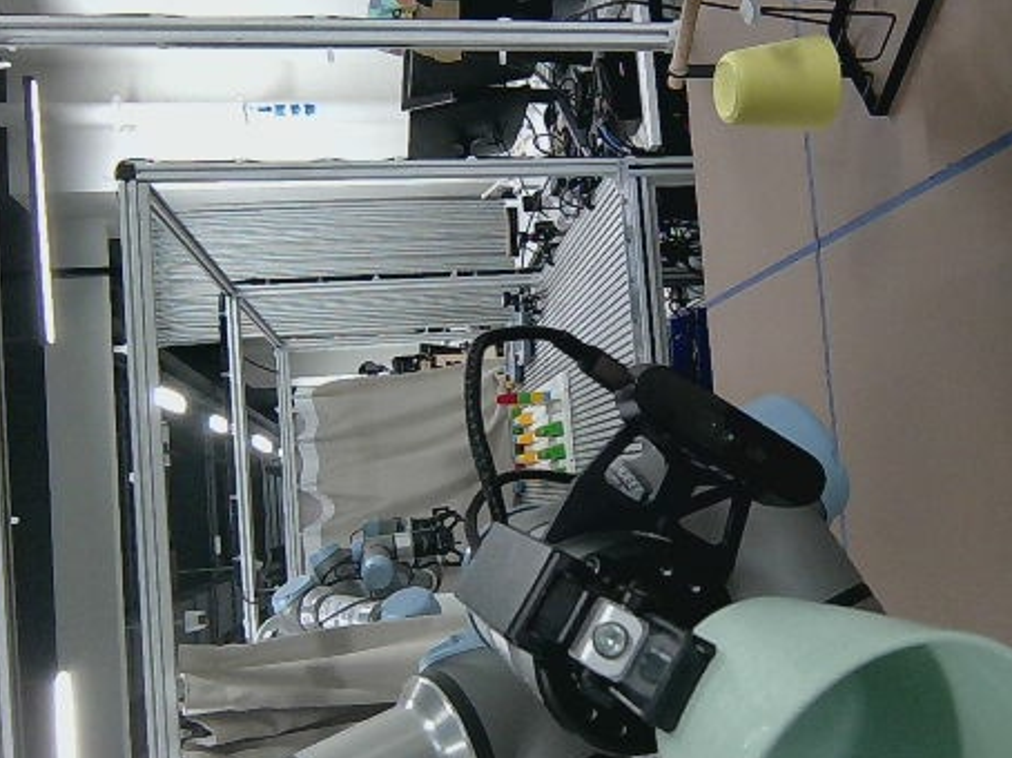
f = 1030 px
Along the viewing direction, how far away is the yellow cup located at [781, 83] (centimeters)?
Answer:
80.8
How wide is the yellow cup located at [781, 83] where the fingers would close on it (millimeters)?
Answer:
63
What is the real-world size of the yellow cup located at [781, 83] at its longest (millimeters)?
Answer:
101
